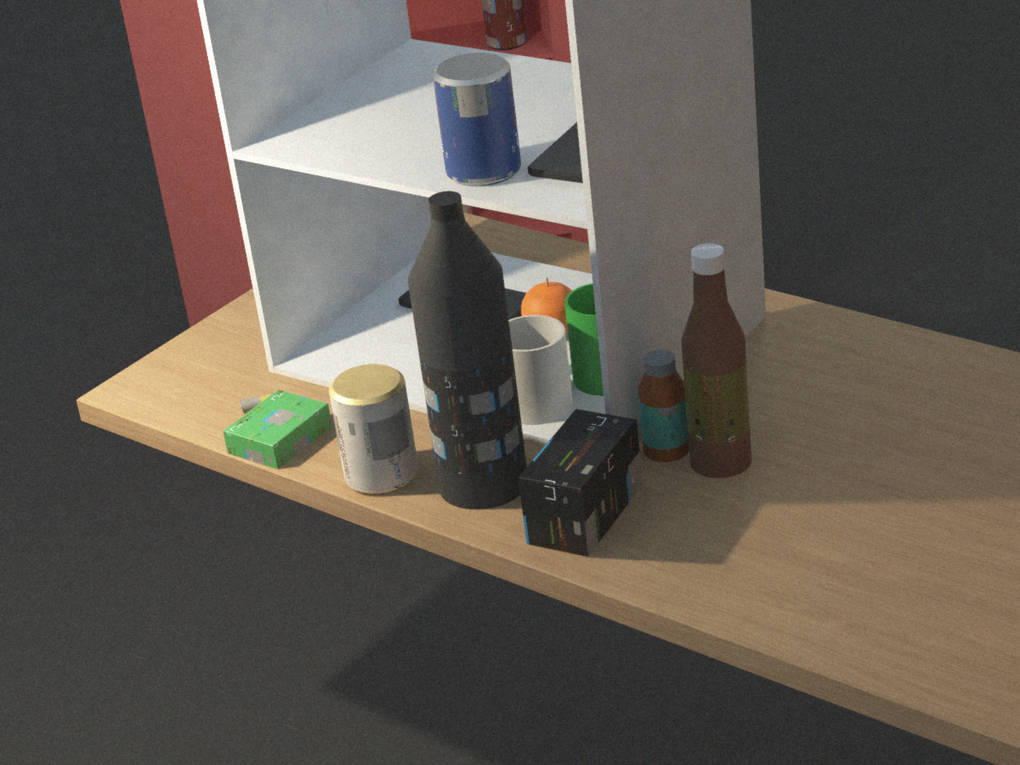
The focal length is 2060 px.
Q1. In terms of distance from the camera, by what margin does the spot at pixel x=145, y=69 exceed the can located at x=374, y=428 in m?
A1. By about 1.20 m.

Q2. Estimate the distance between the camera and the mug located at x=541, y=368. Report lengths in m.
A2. 2.06 m, roughly.

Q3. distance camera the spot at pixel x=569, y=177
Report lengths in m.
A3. Around 1.96 m.

